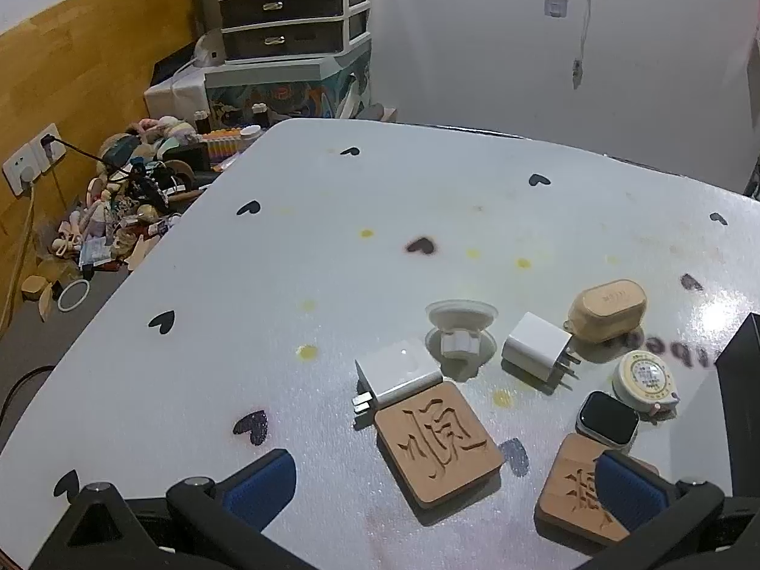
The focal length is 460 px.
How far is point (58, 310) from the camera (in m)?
0.640
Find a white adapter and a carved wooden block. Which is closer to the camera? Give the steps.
White adapter: at (535, 347), depth: about 34.1 cm
Carved wooden block: at (434, 437), depth: about 30.2 cm
Depths: 30.2 < 34.1
Closer to the camera: carved wooden block
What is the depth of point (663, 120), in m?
1.008
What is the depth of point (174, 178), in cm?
76.8
